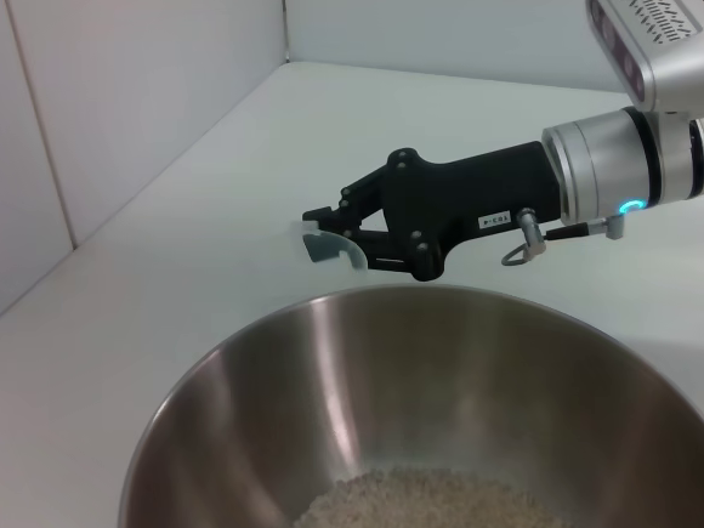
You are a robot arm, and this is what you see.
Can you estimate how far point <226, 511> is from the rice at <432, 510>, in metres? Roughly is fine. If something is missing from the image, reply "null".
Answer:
0.10 m
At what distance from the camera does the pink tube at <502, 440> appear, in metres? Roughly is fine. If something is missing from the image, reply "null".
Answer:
null
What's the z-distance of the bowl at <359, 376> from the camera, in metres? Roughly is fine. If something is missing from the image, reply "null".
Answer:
0.36 m
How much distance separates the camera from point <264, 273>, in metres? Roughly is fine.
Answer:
0.52 m
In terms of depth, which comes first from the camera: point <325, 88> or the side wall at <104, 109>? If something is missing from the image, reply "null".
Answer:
the side wall at <104, 109>
